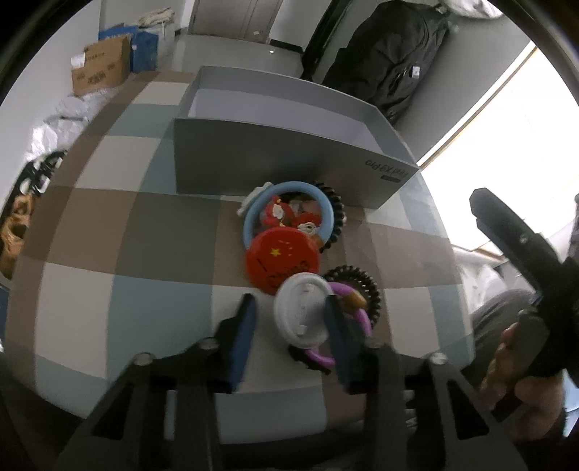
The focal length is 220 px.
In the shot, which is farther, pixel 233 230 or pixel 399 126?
pixel 399 126

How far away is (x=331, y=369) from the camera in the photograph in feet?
0.401

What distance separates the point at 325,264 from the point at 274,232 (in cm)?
5.3

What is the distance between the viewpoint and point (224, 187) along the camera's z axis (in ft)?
0.491

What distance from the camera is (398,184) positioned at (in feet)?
0.561

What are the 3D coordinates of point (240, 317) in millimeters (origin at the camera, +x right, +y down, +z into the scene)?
(-22, 31, 95)

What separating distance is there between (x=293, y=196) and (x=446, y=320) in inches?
7.60

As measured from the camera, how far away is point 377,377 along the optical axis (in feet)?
0.195

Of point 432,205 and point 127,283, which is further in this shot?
point 432,205

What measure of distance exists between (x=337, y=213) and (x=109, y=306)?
15.6cm

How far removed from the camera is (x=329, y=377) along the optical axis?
121 millimetres

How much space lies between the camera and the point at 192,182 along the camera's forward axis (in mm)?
137

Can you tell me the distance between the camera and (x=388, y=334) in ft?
0.486

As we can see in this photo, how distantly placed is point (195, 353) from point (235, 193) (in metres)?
0.117

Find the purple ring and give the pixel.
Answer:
(356, 308)

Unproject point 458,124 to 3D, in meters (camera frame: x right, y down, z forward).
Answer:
(0.337, -0.244, 0.294)

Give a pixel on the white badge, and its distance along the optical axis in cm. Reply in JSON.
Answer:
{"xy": [301, 312], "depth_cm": 11.2}

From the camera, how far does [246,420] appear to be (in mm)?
93

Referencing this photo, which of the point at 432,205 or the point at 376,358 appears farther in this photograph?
the point at 432,205
